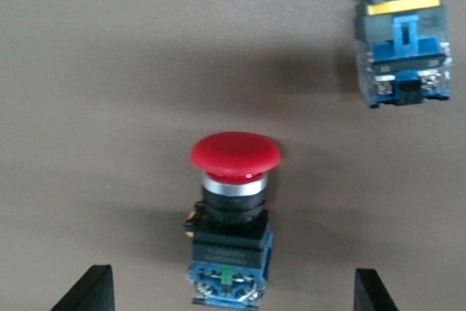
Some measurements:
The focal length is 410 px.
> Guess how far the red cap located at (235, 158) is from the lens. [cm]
17.2 cm
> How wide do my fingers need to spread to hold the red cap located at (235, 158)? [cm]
3.7 cm
